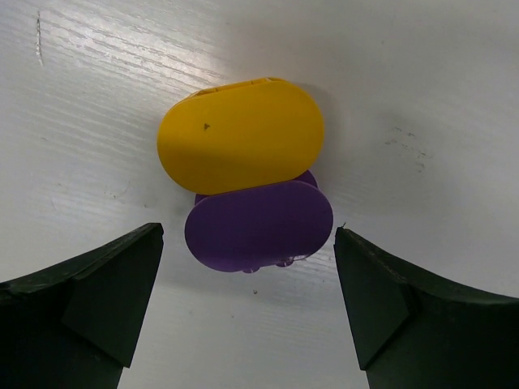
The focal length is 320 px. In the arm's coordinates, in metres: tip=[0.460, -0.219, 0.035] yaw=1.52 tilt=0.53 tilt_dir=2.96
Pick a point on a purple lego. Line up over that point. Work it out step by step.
Purple lego: pixel (259, 225)
Where the gripper would land: (246, 232)
Offset right in the picture: about 0.004 m
Offset up in the picture: about 0.010 m
Picture right, in the arm's axes = (cos(yaw), sin(yaw)) = (cos(1.52), sin(1.52)) = (0.051, 0.999)
Picture up, in the arm's axes = (-sin(yaw), cos(yaw)) = (-0.999, 0.051)
Move = offset right * picture right + offset up * picture up = 0.004 * (0.051, 0.999) + 0.010 * (-0.999, 0.051) = (-0.010, 0.005) m
Target = tip + move = (0.460, -0.219) + (-0.010, 0.005) = (0.450, -0.214) m
Distance to move = sqrt((-0.010)^2 + 0.005^2) = 0.011 m
Already lined up (within 0.02 m)? 0.011 < 0.02, so yes
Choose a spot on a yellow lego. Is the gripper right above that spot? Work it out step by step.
Yellow lego: pixel (240, 134)
Where the gripper would land: (246, 232)
Offset right in the picture: about -0.002 m
Offset up in the picture: about 0.049 m
Picture right, in the arm's axes = (cos(yaw), sin(yaw)) = (cos(1.52), sin(1.52)) = (0.051, 0.999)
Picture up, in the arm's axes = (-sin(yaw), cos(yaw)) = (-0.999, 0.051)
Move = offset right * picture right + offset up * picture up = -0.002 * (0.051, 0.999) + 0.049 * (-0.999, 0.051) = (-0.049, 0.001) m
Target = tip + move = (0.460, -0.219) + (-0.049, 0.001) = (0.411, -0.218) m
Distance to move = sqrt((-0.049)^2 + 0.001^2) = 0.049 m
Lined up (within 0.02 m)? 0.049 >= 0.02, so no
